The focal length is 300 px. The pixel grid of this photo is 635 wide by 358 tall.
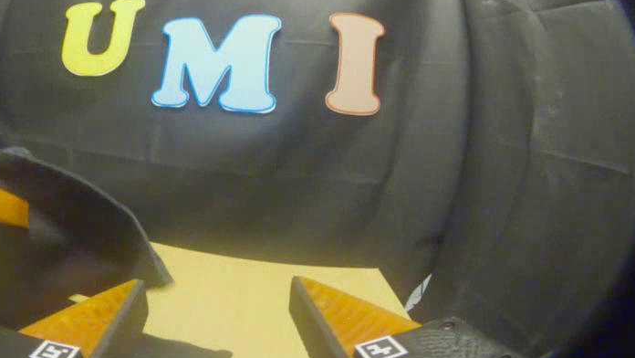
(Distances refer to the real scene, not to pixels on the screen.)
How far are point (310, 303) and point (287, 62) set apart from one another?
69.5cm

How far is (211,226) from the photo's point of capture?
736 mm

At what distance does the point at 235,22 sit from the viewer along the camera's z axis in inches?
26.08

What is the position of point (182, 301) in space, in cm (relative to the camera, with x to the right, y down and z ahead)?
(-20.8, 24.4, 41.6)

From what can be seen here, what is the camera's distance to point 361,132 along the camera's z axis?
759mm

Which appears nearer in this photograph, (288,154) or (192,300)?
(192,300)

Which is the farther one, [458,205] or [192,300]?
[458,205]

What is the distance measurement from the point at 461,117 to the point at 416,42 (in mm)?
263

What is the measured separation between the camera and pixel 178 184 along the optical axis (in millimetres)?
706

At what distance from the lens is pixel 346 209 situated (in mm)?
789

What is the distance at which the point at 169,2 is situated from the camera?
630 mm

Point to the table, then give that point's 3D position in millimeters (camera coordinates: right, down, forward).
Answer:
(219, 306), at (-147, 251, 436)

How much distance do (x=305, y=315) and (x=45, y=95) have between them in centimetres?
107.8

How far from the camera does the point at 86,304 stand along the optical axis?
0.089m

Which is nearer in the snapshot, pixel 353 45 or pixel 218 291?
pixel 218 291

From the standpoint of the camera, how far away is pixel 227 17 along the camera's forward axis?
0.658m

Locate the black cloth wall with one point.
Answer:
(502, 133)

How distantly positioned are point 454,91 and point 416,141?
0.200 metres

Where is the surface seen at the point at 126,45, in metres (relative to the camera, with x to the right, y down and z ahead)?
(-0.538, -0.453, 0.634)
